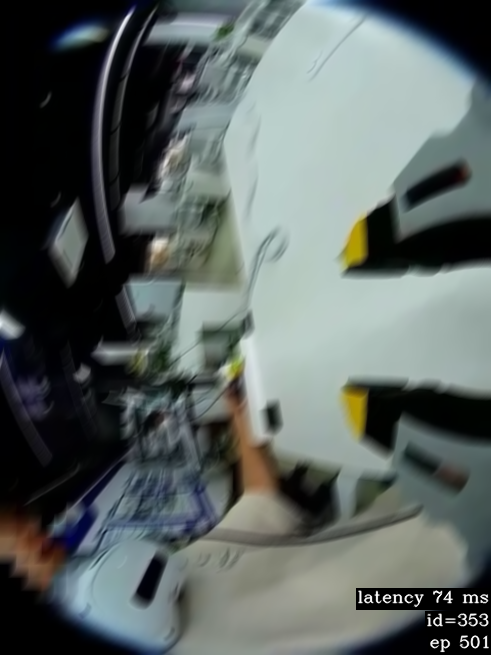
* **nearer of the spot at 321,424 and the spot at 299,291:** spot at 321,424
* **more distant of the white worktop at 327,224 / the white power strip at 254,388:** white power strip
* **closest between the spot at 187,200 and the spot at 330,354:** spot at 330,354
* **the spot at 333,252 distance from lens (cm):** 22.3
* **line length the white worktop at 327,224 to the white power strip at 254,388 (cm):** 31.8
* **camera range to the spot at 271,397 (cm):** 37.0
